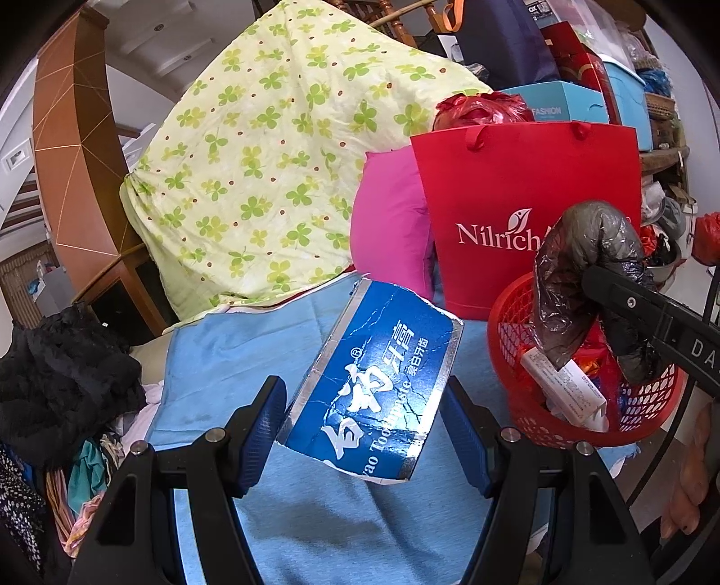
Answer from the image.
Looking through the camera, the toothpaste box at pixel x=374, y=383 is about 9.9 centimeters away.
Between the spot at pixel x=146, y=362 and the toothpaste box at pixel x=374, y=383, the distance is 101.0 centimeters.
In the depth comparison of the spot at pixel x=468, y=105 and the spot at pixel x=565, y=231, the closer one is the spot at pixel x=565, y=231.
